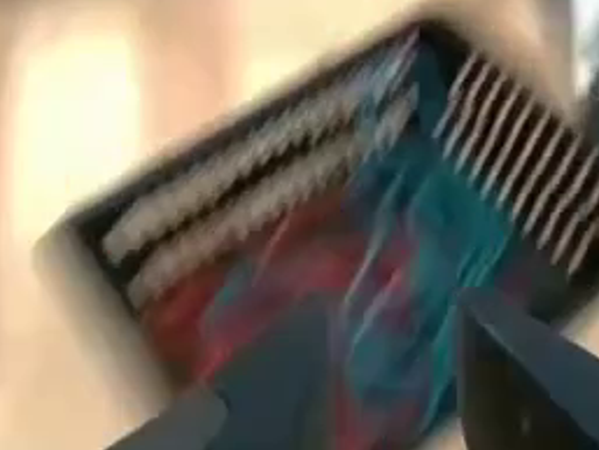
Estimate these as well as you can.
The point at <145, 271> appears at a camera distance of 243 mm.
The 3D distance between the point at <108, 329> and the point at <553, 250> comes to 153 mm.
The estimated depth of the point at <1, 332> from the camera is 258 mm.
The camera depth at the point at <590, 346> is 250 mm.
Going straight from the point at <145, 271> to the point at <1, 332> covers 57 mm.
